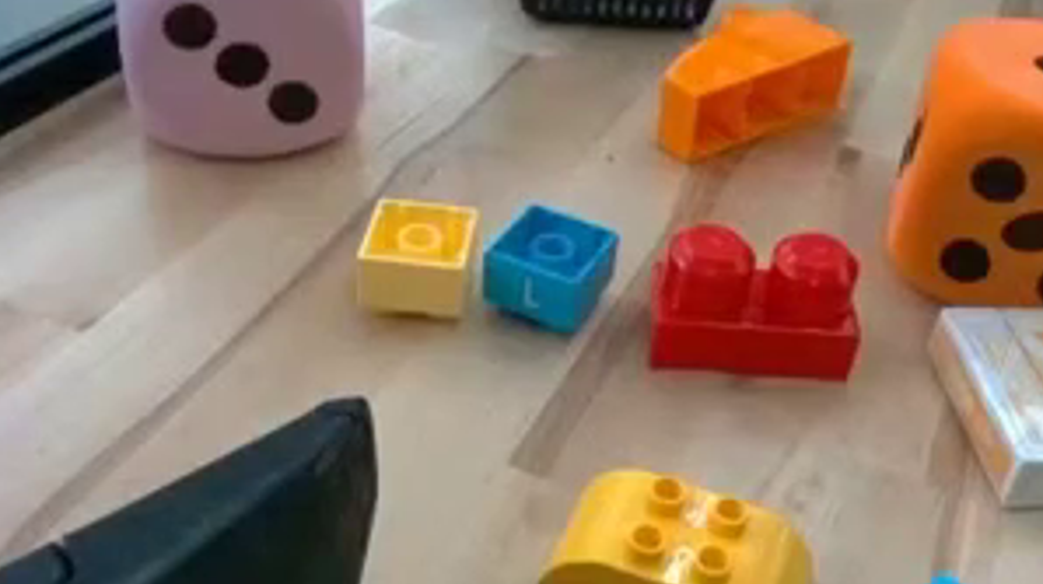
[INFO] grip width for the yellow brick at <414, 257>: 33 mm
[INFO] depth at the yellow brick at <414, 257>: 344 mm
